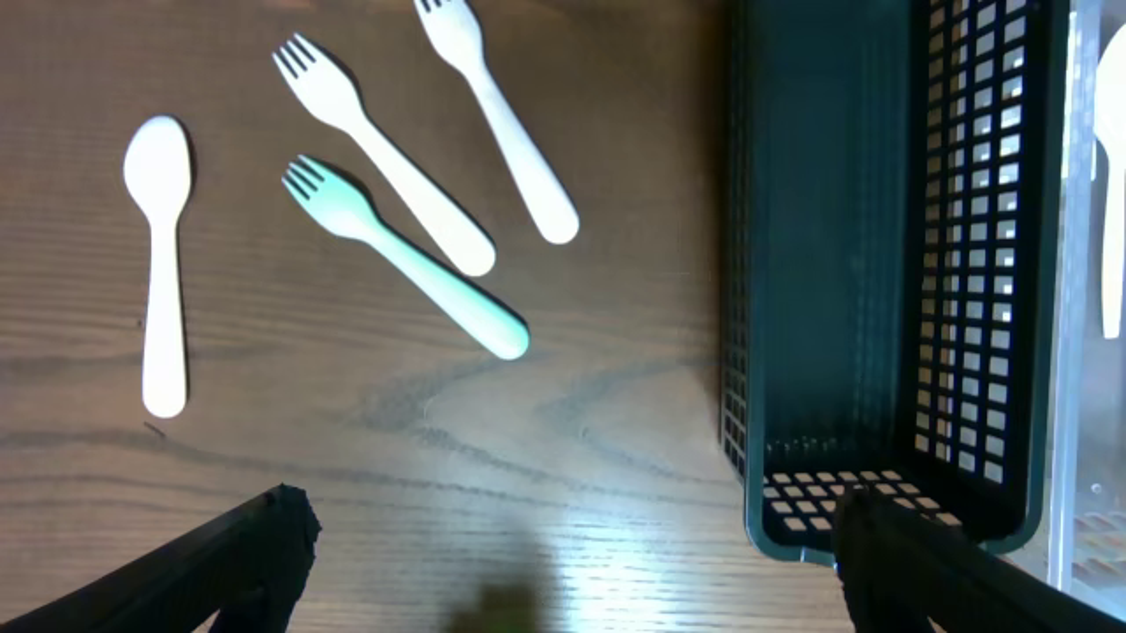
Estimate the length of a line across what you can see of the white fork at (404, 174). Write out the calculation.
Real span ≈ 16.0 cm
Edge pixels: (282, 46), (492, 266)
Span in pixels = √((492 - 282)² + (266 - 46)²) = 304 px
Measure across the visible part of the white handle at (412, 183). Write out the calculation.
Real span ≈ 10.3 cm
Edge pixels: (361, 123), (488, 271)
Span in pixels = √((488 - 361)² + (271 - 123)²) = 195 px
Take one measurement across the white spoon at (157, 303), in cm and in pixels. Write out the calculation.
Real span ≈ 16.0 cm
Edge pixels: (157, 116), (157, 415)
Span in pixels = 415 - 116 = 299 px
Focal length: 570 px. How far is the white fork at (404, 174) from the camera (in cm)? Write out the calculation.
Distance = focal length × real span / span in pixels = 570 × 16.0 / 304 = 30.0 cm
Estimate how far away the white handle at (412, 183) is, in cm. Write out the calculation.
Distance = focal length × real span / span in pixels = 570 × 10.3 / 195 = 30.1 cm
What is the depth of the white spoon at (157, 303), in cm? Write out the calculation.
Distance = focal length × real span / span in pixels = 570 × 16.0 / 299 = 30.5 cm
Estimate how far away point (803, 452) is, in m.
0.324
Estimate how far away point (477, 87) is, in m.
0.303
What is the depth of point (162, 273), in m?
0.305
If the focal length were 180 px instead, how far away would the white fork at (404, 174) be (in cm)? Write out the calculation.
Distance = focal length × real span / span in pixels = 180 × 16.0 / 304 = 9.5 cm
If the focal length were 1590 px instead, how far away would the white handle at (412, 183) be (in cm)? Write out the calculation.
Distance = focal length × real span / span in pixels = 1590 × 10.3 / 195 = 84.0 cm
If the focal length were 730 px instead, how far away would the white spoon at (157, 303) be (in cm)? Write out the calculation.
Distance = focal length × real span / span in pixels = 730 × 16.0 / 299 = 39.1 cm
